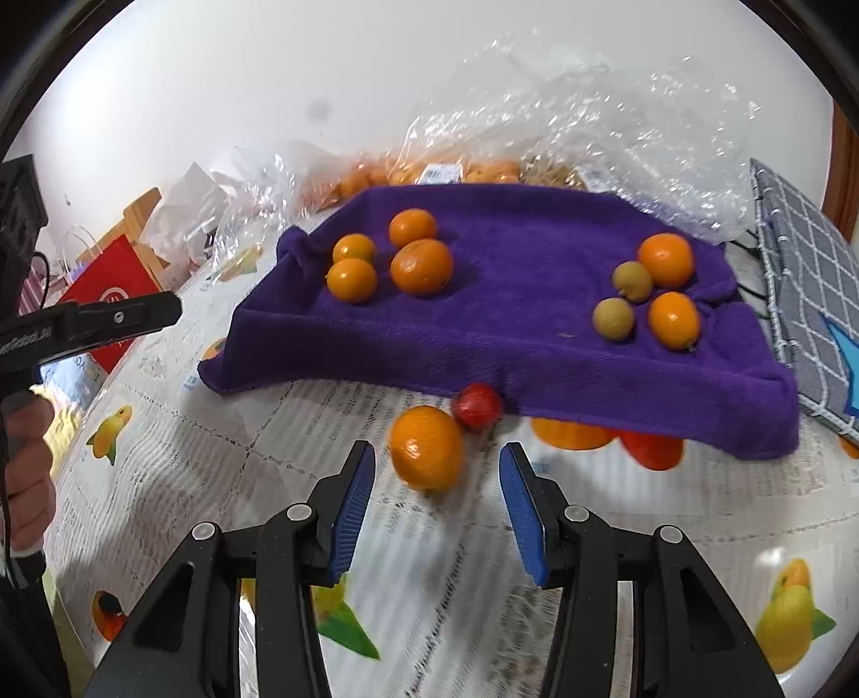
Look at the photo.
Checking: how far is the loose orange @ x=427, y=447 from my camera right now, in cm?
~12.2 centimeters.

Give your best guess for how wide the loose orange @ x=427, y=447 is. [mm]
~31 millimeters.

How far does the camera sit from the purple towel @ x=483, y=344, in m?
~0.139 meters.

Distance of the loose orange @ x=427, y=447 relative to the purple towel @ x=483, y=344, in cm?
~4.9 centimeters.

